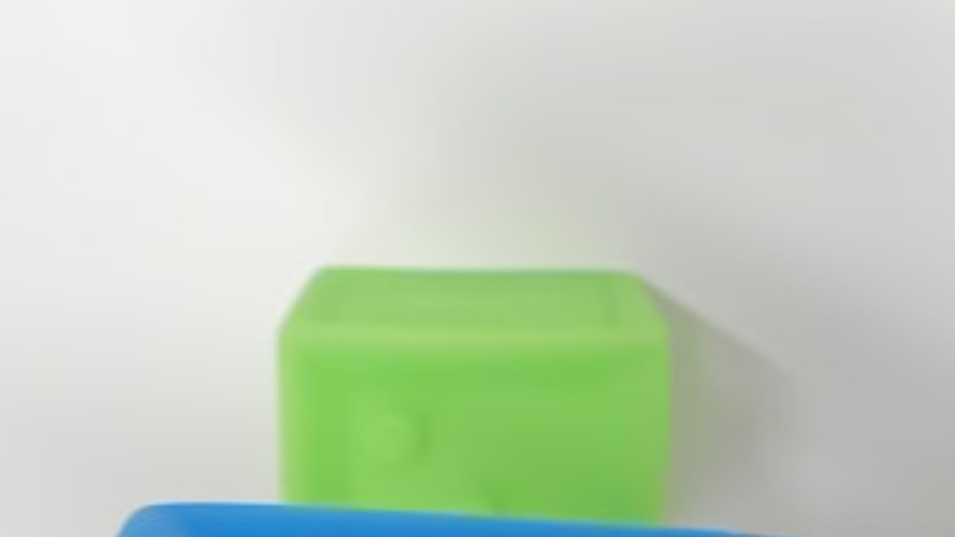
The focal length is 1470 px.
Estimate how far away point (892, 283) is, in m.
0.247
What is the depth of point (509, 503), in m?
0.204
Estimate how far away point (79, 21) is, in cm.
23.6
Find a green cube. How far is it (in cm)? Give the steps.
Pixel: (506, 393)
Edges: (284, 381), (670, 398)
Apparent span = √((670 − 284)² + (398 − 381)²) = 386 px
True span ≈ 5.3 cm
Depth = focal length × true span ÷ apparent span = 1470 × 5.3 ÷ 386 = 20.2 cm
